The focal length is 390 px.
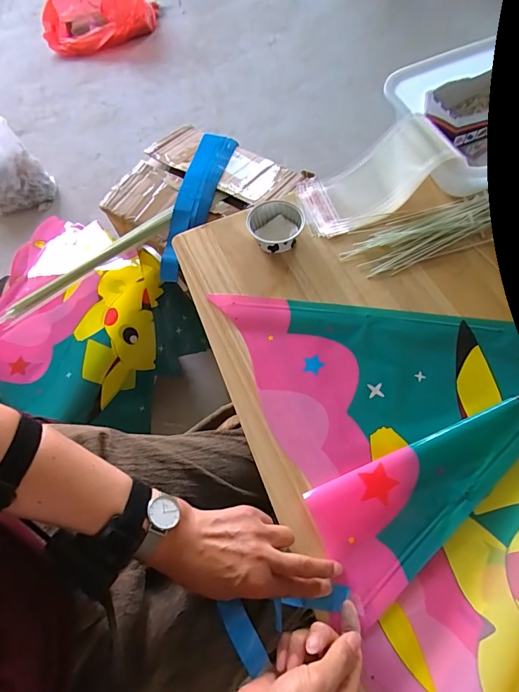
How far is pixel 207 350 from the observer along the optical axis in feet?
3.475

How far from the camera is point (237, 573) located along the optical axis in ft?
1.186

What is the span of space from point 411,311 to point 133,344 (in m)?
0.590

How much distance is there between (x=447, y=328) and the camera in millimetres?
527

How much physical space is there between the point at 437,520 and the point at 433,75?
67.5 cm

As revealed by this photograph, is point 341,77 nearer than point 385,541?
No

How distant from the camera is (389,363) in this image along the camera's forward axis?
514 millimetres

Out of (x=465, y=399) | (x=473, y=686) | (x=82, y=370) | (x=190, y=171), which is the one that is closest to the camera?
(x=473, y=686)

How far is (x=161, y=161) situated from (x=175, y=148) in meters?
0.061

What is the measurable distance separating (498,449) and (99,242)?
995 millimetres

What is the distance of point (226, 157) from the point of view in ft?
3.286

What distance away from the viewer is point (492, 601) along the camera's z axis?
390 millimetres

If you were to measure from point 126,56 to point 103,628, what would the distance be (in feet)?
7.420

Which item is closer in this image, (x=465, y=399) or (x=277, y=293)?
(x=465, y=399)

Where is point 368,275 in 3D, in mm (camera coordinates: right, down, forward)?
(158, -103, 573)

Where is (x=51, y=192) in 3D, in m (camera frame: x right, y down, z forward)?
(-0.759, -0.561, 1.441)

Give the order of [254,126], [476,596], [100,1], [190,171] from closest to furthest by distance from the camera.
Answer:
[476,596] → [190,171] → [254,126] → [100,1]

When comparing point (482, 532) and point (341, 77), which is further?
point (341, 77)

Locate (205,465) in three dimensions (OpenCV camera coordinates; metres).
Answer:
(-0.065, 0.145, 0.476)

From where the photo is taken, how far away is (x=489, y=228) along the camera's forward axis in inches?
22.94

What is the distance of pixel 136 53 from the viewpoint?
1.931 meters

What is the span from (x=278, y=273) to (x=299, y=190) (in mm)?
168

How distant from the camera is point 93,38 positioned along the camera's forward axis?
1.862 m
